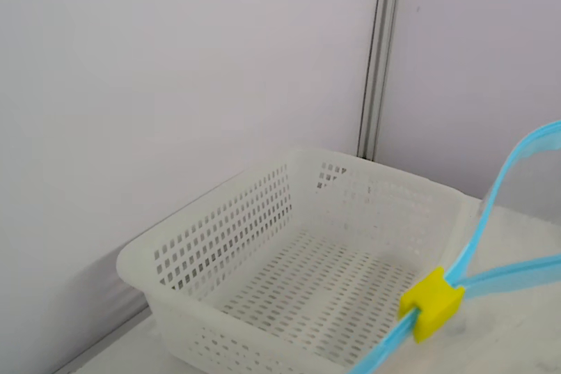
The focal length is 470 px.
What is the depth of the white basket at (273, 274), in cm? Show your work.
True size: about 33.4 cm
Edges: (183, 359), (385, 166)
Size in the image = sqrt((385 - 183)^2 + (359 - 166)^2) = 279 px
Depth = focal length * true size / size in the image = 470 * 33.4 / 279 = 56.3 cm
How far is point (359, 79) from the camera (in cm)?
88.6
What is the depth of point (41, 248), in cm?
39.6
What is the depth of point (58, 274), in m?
0.417
